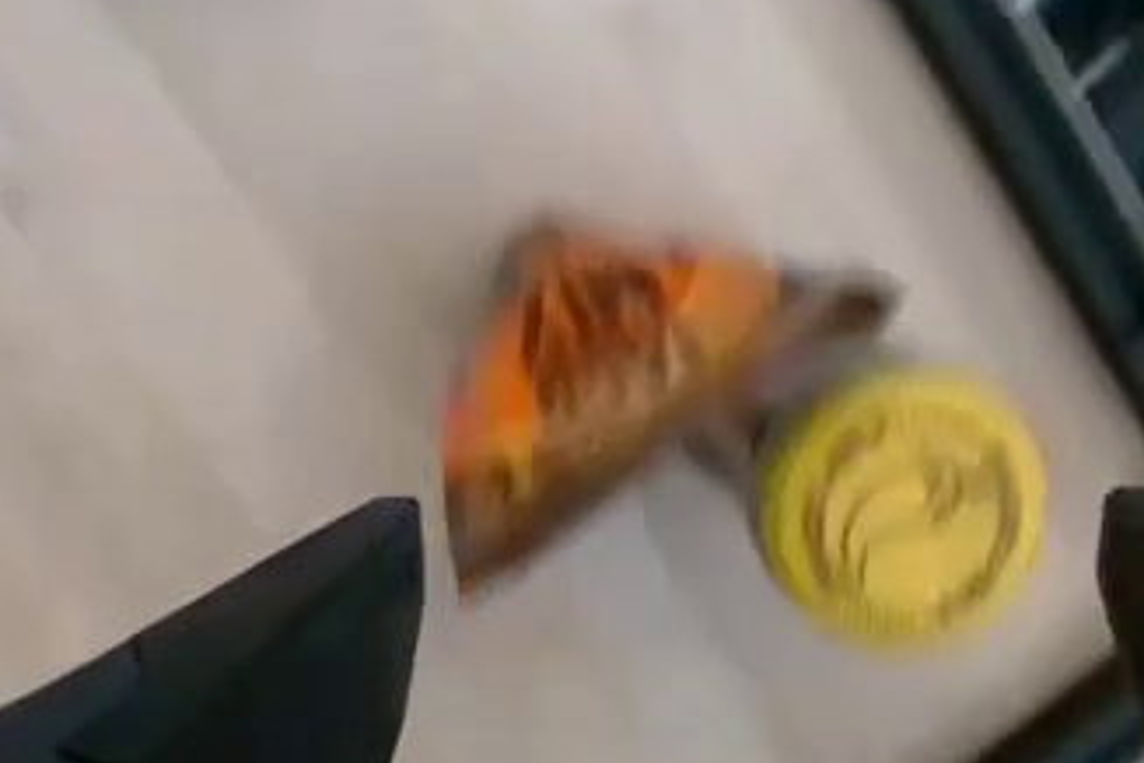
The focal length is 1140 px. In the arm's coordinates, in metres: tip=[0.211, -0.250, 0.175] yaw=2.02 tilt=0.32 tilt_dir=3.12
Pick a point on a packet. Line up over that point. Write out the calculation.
Packet: at (592, 376)
Spot straight below the gripper: (654, 432)
Gap right in the picture: about -0.005 m
Gap up in the picture: about 0.005 m
Picture right, in the arm's axes = (cos(yaw), sin(yaw)) = (cos(2.02), sin(2.02)) = (-0.434, 0.901)
Picture up, in the arm's axes = (-sin(yaw), cos(yaw)) = (-0.901, -0.434)
Move = gap right * picture right + gap up * picture up = -0.005 * (-0.434, 0.901) + 0.005 * (-0.901, -0.434) = (-0.002, -0.007) m
New position = tip + move = (0.211, -0.250) + (-0.002, -0.007) = (0.209, -0.257) m
Distance to move = sqrt((-0.002)^2 + (-0.007)^2) = 0.007 m
Lined up to begin with (within 0.02 m)? 0.007 < 0.02, so yes
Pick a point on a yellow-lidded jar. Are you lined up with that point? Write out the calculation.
Yellow-lidded jar: at (897, 505)
Spot straight below the gripper: (654, 432)
Gap right in the picture: about 0.042 m
Gap up in the picture: about -0.015 m
Picture right, in the arm's axes = (cos(yaw), sin(yaw)) = (cos(2.02), sin(2.02)) = (-0.434, 0.901)
Picture up, in the arm's axes = (-sin(yaw), cos(yaw)) = (-0.901, -0.434)
Move = gap right * picture right + gap up * picture up = 0.042 * (-0.434, 0.901) + (-0.015) * (-0.901, -0.434) = (-0.005, 0.044) m
New position = tip + move = (0.211, -0.250) + (-0.005, 0.044) = (0.206, -0.206) m
Distance to move = sqrt((-0.005)^2 + 0.044^2) = 0.044 m
Lined up (within 0.02 m)? 0.044 >= 0.02, so no
